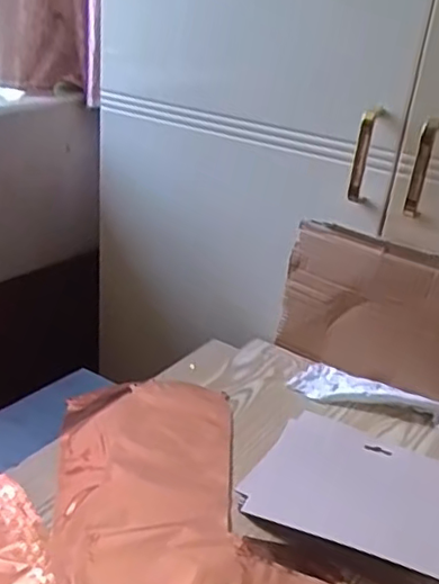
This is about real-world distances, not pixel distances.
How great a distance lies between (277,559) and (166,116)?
0.810m

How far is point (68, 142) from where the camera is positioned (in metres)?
1.258

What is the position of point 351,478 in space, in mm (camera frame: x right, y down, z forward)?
(133, 188, 674)

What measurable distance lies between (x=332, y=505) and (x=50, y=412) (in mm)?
358

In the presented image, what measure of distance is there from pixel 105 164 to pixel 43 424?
19.91 inches

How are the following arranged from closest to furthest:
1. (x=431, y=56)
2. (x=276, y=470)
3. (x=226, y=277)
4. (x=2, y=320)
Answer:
(x=276, y=470), (x=431, y=56), (x=2, y=320), (x=226, y=277)

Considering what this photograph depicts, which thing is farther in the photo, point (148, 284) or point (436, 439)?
point (148, 284)

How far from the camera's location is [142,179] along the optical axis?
1188mm

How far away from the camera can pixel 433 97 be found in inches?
30.03

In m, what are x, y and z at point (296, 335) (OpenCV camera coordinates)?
(0.105, 0.063, 0.948)

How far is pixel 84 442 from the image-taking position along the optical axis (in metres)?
0.713

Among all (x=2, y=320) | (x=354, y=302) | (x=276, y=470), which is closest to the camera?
(x=276, y=470)

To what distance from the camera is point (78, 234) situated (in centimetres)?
138.1

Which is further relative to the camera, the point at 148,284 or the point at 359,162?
the point at 148,284

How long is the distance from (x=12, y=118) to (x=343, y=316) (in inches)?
25.32

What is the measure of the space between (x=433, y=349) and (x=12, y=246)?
31.63 inches

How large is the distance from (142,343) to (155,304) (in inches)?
3.15

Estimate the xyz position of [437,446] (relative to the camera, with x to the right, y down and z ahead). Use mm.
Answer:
(249, 179, 785)

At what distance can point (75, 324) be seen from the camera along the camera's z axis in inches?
55.24

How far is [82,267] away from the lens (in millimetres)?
1393

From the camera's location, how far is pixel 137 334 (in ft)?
4.193

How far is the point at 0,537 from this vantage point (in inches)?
22.32

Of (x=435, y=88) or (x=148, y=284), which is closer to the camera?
(x=435, y=88)
